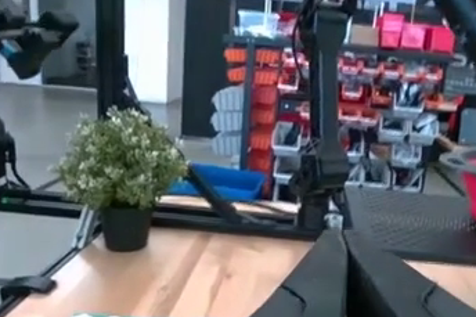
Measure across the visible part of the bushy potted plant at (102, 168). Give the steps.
Physical size ≈ 14.8 cm
Endpoints: (68, 149), (158, 199)
Size in the image = √((158 − 68)² + (199 − 149)²) = 103 px
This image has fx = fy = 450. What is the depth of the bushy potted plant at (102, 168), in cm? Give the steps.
Depth = focal length × physical size / size in the image = 450 × 14.8 / 103 = 64.7 cm
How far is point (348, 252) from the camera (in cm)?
9.0
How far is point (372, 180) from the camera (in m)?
2.450
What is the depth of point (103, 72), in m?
0.727
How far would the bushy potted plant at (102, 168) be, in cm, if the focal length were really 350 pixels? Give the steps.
Depth = focal length × physical size / size in the image = 350 × 14.8 / 103 = 50.3 cm
